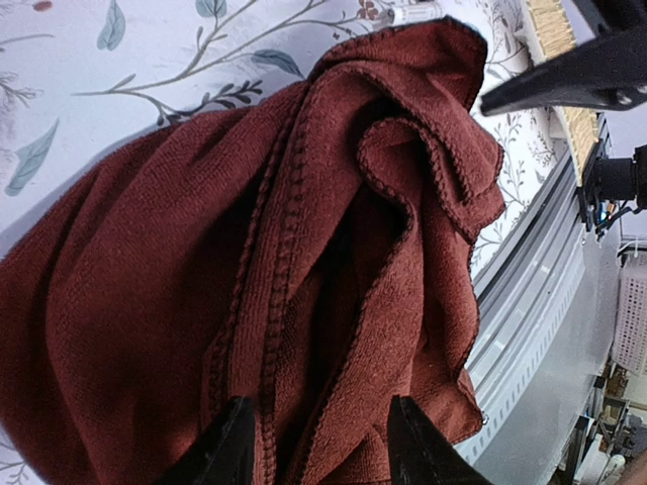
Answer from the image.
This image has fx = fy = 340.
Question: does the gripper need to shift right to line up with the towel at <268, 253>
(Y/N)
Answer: N

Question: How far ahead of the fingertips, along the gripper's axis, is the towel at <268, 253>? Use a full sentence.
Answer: Ignoring sideways offset, the towel at <268, 253> is ahead of the fingertips along the gripper's axis by 1.0 in.

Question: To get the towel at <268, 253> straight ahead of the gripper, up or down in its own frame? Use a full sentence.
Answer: In the end effector's frame, pointing straight at the towel at <268, 253> requires the gripper to move up.

